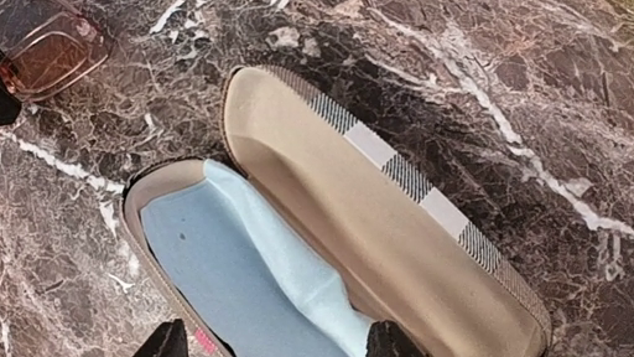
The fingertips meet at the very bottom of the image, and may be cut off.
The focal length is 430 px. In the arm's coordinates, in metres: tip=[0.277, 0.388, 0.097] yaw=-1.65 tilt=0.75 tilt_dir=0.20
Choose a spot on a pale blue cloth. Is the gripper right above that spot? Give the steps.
Pale blue cloth: at (255, 282)
Spot straight below the gripper: (319, 304)
Offset right in the image: about -0.027 m
Offset up in the image: about 0.008 m
Image right, in the arm's axes = (cos(yaw), sin(yaw)) = (cos(-1.65), sin(-1.65)) = (-0.079, -0.997)
Image up, in the arm's axes = (-sin(yaw), cos(yaw)) = (0.997, -0.079)
Move = offset right * image right + offset up * image up = -0.027 * (-0.079, -0.997) + 0.008 * (0.997, -0.079) = (0.010, 0.026) m
New position = tip + move = (0.277, 0.388) + (0.010, 0.026) = (0.287, 0.414) m
Length of the move = sqrt(0.010^2 + 0.026^2) = 0.028 m
Lined up (within 0.02 m)? 0.028 >= 0.02, so no
